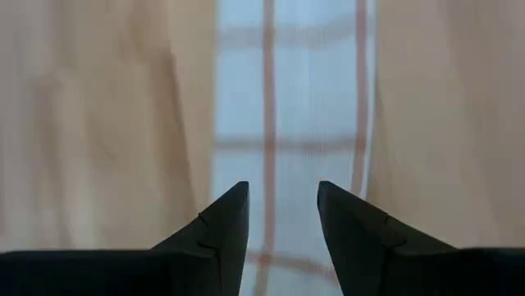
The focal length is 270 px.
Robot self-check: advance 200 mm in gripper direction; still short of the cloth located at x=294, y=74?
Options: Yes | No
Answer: No
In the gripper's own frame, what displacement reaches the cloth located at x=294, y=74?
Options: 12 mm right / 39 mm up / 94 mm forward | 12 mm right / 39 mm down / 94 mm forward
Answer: 12 mm right / 39 mm up / 94 mm forward
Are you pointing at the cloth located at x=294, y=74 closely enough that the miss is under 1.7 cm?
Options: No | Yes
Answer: No
